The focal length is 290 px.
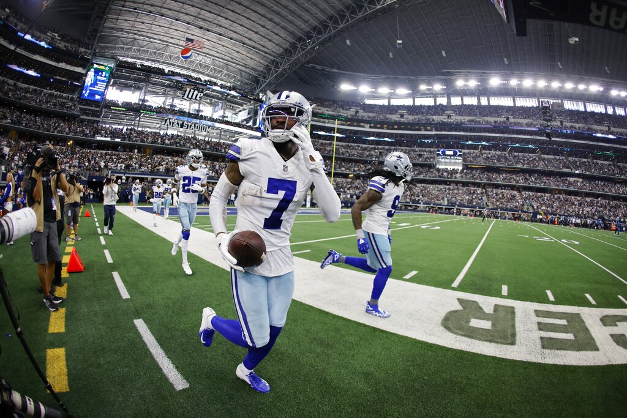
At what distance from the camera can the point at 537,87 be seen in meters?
55.6

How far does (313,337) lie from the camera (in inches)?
145

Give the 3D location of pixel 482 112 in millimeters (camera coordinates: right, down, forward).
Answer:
(35851, -20357, 61531)

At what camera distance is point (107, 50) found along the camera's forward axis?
39344 mm

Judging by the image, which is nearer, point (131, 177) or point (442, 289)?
point (442, 289)

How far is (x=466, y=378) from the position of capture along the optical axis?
2.99 metres

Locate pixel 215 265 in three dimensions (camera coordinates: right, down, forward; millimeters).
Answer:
(-2344, 1352, 6973)

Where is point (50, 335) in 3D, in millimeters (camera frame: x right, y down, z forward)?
(-3058, 1474, 3379)

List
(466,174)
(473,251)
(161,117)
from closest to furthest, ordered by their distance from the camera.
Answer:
(473,251) < (161,117) < (466,174)

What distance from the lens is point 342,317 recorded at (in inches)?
174

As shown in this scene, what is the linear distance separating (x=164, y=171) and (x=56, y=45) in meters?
18.3

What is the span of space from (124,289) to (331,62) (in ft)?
170

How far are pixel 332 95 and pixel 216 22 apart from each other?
117 feet

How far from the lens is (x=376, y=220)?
16.3 feet

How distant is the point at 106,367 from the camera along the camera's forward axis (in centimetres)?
281

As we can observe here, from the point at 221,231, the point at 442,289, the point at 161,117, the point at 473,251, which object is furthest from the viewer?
the point at 161,117

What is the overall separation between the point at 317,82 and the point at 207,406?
209ft

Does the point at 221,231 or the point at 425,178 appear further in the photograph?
the point at 425,178

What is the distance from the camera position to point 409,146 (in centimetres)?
6775

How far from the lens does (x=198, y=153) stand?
24.0ft

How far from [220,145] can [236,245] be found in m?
50.0

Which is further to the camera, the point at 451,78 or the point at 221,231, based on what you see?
the point at 451,78

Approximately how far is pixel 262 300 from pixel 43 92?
5116 cm
